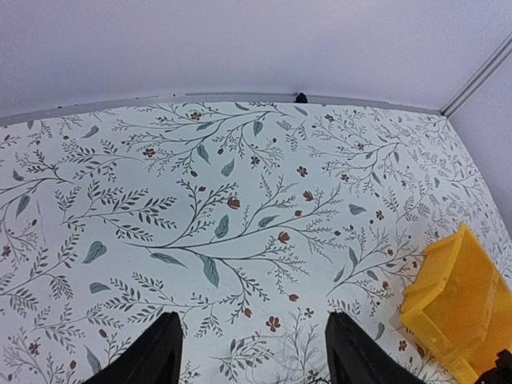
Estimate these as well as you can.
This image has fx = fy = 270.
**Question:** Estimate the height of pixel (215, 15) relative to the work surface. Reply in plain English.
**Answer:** Measured up from the work surface, pixel (215, 15) is at 131 mm.

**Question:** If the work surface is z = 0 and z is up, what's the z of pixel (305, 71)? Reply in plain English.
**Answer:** Relative to the work surface, the height of pixel (305, 71) is 43 mm.

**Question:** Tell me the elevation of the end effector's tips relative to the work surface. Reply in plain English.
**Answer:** The fingertips are 191 mm off the work surface.

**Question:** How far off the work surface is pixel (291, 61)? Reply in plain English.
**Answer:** Measured up from the work surface, pixel (291, 61) is at 61 mm.

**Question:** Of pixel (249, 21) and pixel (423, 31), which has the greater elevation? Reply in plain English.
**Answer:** The one that's higher is pixel (423, 31).

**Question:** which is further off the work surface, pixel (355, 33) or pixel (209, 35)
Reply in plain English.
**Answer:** The one that's higher is pixel (355, 33).

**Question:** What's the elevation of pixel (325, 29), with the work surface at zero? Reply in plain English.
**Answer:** Pixel (325, 29) is 135 mm above the work surface.

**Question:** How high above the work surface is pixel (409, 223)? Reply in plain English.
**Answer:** Relative to the work surface, the height of pixel (409, 223) is 0 mm.

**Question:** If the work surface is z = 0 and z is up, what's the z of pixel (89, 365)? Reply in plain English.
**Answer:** Pixel (89, 365) is 0 mm above the work surface.

